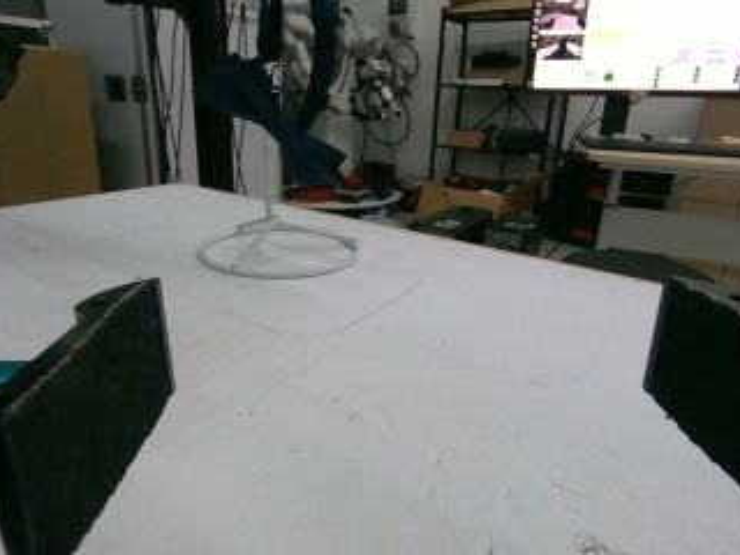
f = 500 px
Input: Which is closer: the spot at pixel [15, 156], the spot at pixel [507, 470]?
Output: spot at pixel [507, 470]
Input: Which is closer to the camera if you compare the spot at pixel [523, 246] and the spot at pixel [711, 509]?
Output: spot at pixel [711, 509]
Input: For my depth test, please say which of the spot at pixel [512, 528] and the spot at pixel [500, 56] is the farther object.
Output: spot at pixel [500, 56]
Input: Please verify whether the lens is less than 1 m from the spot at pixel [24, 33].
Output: nope
